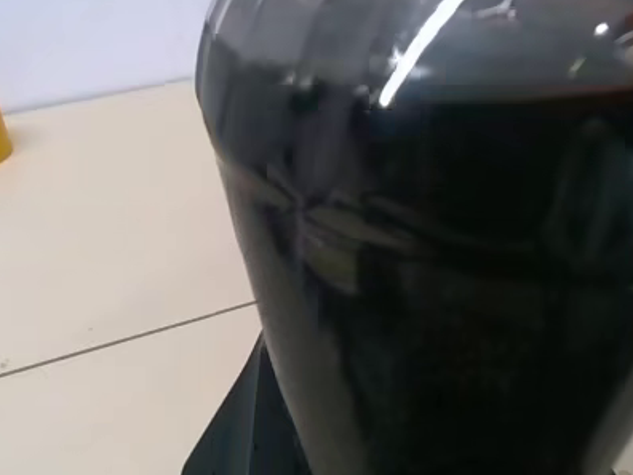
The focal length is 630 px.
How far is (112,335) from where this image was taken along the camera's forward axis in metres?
0.283

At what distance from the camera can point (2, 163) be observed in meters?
0.488

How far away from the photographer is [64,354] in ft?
0.901

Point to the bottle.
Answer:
(493,248)

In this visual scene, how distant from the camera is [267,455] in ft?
0.208

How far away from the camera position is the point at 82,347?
0.277 m

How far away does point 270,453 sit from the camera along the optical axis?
6.4 centimetres

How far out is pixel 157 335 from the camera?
28.0 cm
